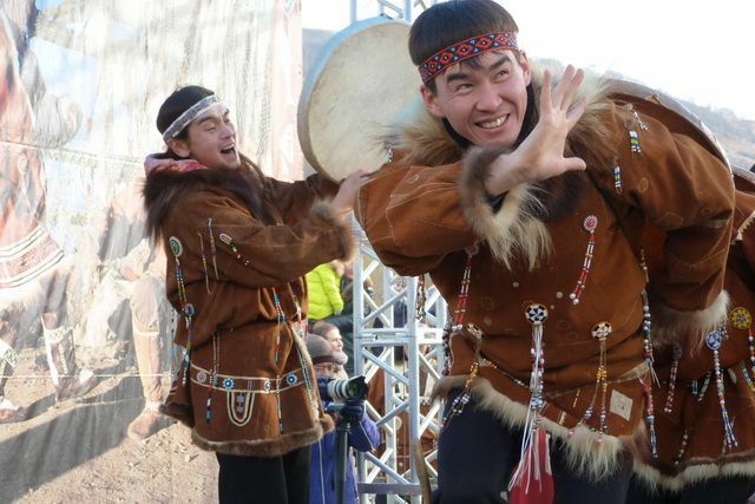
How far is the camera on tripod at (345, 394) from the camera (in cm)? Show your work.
Edge pixels: (319, 391), (368, 389)
Real size ≈ 19.1 cm
Apparent size = √((368 - 319)² + (391 - 389)²) = 49 px
Focal length ≈ 960 px
Depth = focal length · real size / apparent size = 960 · 19.1 / 49 = 374.2 cm
